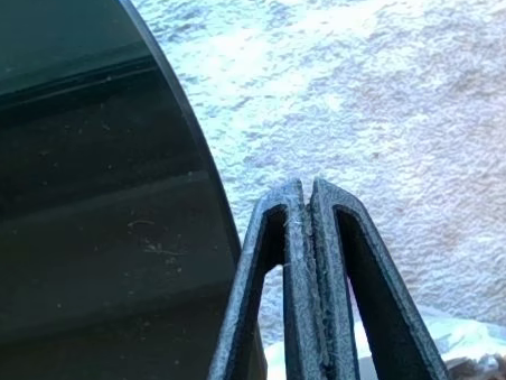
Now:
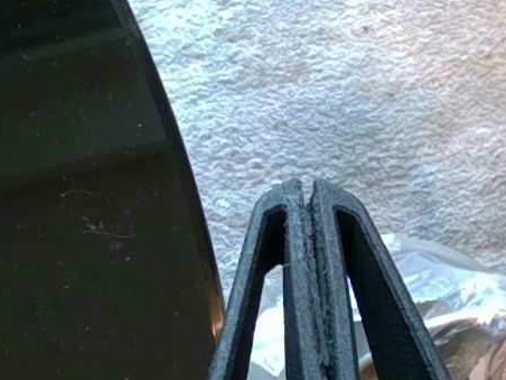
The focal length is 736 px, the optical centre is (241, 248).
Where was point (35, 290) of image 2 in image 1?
[107, 298]
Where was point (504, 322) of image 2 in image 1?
[492, 359]
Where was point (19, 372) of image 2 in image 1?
[92, 362]
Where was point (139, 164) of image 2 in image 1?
[190, 202]
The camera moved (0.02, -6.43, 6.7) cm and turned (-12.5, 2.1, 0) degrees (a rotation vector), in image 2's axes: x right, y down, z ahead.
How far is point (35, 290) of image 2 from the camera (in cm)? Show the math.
Same point in image 1: (107, 298)
Lens distortion: small
Corrected for the turn = (107, 298) rotated by (12.5, -2.1, 0) degrees = (77, 136)
Shift in y = 136 - 290 = -154 px
Pixels from centre = 136 - 248 = -112 px
Depth = (focal length · move down - pixels from centre · move ahead) / shift = (736 · (-6.43) - (-112) · 6.7) / (-154) = (-4732.48 - (-750.4)) / (-154) = -3982.08 / (-154) = 25.9 cm
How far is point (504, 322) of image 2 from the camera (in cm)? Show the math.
Same point in image 1: (492, 359)
Lens distortion: small
Corrected for the turn = (492, 359) rotated by (12.5, -2.1, 0) degrees = (460, 197)
Shift in y = 197 - 322 = -125 px
Pixels from centre = 197 - 248 = -51 px
Depth = (focal length · move down - pixels from centre · move ahead) / shift = (736 · (-6.43) - (-51) · 6.7) / (-125) = (-4732.48 - (-341.7)) / (-125) = -4390.78 / (-125) = 35.1 cm
